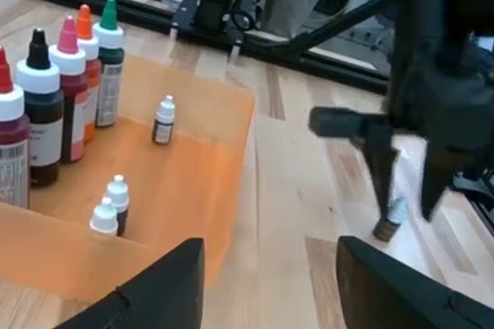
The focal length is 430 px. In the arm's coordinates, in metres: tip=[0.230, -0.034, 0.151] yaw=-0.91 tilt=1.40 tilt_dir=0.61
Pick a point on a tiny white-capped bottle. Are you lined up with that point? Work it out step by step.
Tiny white-capped bottle: pixel (105, 215)
Spot straight below the gripper: below the image
Gap right in the image ≈ -0.067 m
Gap up in the image ≈ 0.142 m
Image right, in the arm's axes = (cos(yaw), sin(yaw)) = (cos(-0.91), sin(-0.91)) = (0.614, -0.790)
Image up, in the arm's axes = (-sin(yaw), cos(yaw)) = (0.790, 0.614)
Move = gap right × image right + gap up × image up = -0.067 × (0.614, -0.790) + 0.142 × (0.790, 0.614) = (0.071, 0.140) m
Target = tip + move = (0.230, -0.034) + (0.071, 0.140) = (0.301, 0.106) m
Length of the move = √(0.071² + 0.140²) = 0.157 m
Lined up (within 0.02 m)? 0.157 ≥ 0.02, so no
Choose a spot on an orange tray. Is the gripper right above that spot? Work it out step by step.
Orange tray: pixel (36, 246)
Spot straight below the gripper: below the image
Gap right in the image ≈ -0.097 m
Gap up in the image ≈ 0.105 m
Image right, in the arm's axes = (cos(yaw), sin(yaw)) = (cos(-0.91), sin(-0.91)) = (0.614, -0.790)
Image up, in the arm's axes = (-sin(yaw), cos(yaw)) = (0.790, 0.614)
Move = gap right × image right + gap up × image up = -0.097 × (0.614, -0.790) + 0.105 × (0.790, 0.614) = (0.023, 0.141) m
Target = tip + move = (0.230, -0.034) + (0.023, 0.141) = (0.253, 0.107) m
Length of the move = √(0.023² + 0.141²) = 0.143 m
Lined up (within 0.02 m)? 0.143 ≥ 0.02, so no
